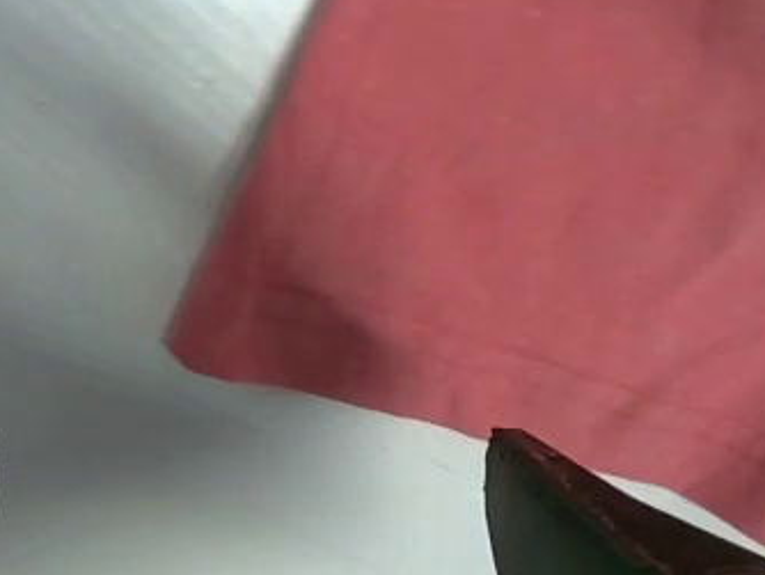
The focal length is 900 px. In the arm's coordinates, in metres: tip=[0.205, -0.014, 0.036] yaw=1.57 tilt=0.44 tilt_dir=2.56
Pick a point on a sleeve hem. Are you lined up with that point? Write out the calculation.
Sleeve hem: at (468, 388)
Where the gripper would land: (203, 362)
Offset right in the picture ≈ 0.056 m
Offset up in the picture ≈ -0.013 m
Picture right, in the arm's axes = (cos(yaw), sin(yaw)) = (cos(1.57), sin(1.57)) = (0.001, 1.000)
Picture up, in the arm's axes = (-sin(yaw), cos(yaw)) = (-1.000, 0.001)
Move = offset right · picture right + offset up · picture up = 0.056 · (0.001, 1.000) + (-0.013) · (-1.000, 0.001) = (0.013, 0.056) m
Target = tip + move = (0.205, -0.014) + (0.013, 0.056) = (0.218, 0.042) m
Distance to move = √(0.013² + 0.056²) = 0.057 m
Lined up (within 0.02 m)? 0.057 ≥ 0.02, so no
